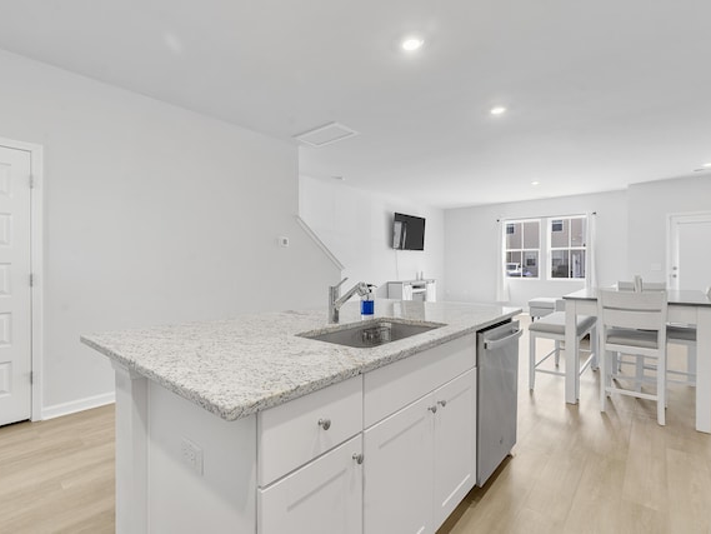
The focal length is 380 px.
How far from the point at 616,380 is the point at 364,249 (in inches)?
177

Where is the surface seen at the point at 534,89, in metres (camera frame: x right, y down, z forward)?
(1.44, -1.44, 3.16)

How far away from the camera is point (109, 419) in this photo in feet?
8.84

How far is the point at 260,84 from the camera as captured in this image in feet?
9.86

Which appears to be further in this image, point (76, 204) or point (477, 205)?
point (477, 205)

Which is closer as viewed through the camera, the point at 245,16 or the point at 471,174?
the point at 245,16

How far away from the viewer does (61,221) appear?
2721 millimetres

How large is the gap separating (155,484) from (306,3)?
2355 mm

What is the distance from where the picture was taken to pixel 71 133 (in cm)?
278

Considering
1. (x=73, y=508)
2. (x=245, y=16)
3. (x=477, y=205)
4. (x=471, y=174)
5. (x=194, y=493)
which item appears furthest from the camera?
(x=477, y=205)

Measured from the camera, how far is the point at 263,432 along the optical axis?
0.86m

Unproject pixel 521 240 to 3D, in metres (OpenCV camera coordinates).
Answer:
(3.74, -0.59, 8.79)

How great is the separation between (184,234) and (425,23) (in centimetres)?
253

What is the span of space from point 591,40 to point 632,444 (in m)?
2.55

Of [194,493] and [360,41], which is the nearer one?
[194,493]

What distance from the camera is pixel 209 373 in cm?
102

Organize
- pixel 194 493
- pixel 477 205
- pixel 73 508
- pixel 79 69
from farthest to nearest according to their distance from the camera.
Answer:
pixel 477 205 > pixel 79 69 > pixel 73 508 > pixel 194 493

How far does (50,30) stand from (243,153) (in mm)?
1779

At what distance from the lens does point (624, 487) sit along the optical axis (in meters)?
1.98

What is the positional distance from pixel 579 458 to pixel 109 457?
8.95ft

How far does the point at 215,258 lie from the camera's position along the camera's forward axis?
364cm

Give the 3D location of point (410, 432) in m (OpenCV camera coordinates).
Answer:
(0.19, 0.59, 1.37)

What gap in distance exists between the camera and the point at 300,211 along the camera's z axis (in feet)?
19.7
